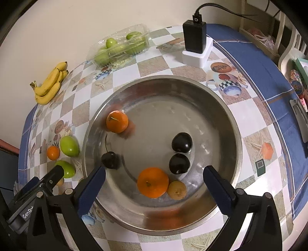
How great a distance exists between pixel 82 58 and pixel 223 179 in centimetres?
55.7

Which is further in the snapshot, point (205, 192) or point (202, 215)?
point (205, 192)

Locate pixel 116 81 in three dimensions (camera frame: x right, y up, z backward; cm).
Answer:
(-8.6, 12.0, -25.0)

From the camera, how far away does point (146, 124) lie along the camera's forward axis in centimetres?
19.5

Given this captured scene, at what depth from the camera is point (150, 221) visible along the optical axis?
0.127 m

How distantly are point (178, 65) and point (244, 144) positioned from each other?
8.21 inches

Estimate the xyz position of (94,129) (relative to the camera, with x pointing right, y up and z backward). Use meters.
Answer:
(-0.103, 0.006, -0.187)

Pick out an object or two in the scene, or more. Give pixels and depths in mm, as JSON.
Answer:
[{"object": "small yellowish fruit", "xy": [177, 189], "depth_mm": 130}, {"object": "big orange", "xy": [152, 182], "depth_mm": 129}, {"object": "cherry", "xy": [110, 159], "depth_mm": 171}]

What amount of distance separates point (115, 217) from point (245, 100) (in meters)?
0.289

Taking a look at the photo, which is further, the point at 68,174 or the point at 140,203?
the point at 68,174

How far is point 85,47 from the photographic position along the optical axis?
1.030ft

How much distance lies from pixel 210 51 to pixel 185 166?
0.279 metres

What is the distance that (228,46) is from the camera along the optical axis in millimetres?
221

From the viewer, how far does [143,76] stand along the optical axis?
0.236 metres

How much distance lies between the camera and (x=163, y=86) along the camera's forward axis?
0.189 meters

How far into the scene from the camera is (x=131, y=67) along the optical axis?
0.257 metres

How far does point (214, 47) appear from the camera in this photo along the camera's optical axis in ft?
0.748

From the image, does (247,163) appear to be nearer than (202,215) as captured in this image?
No
